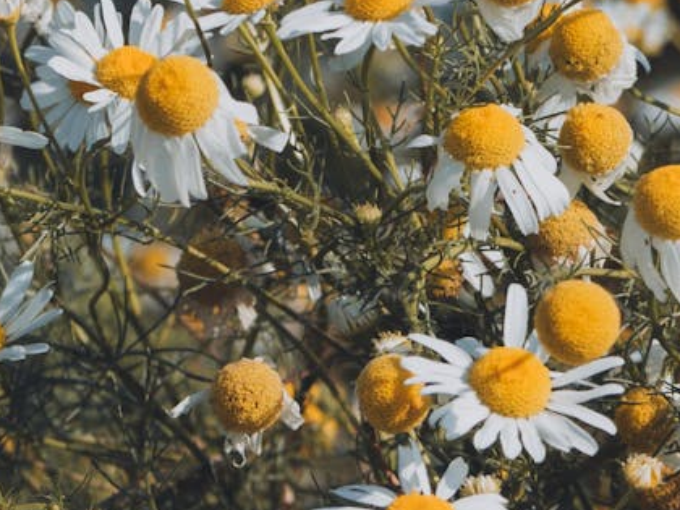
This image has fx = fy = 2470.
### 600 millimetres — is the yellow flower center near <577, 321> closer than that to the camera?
yes

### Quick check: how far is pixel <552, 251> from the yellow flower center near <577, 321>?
31 millimetres

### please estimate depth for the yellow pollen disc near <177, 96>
401 millimetres

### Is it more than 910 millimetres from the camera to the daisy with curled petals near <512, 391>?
no

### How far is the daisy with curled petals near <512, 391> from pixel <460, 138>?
42 millimetres

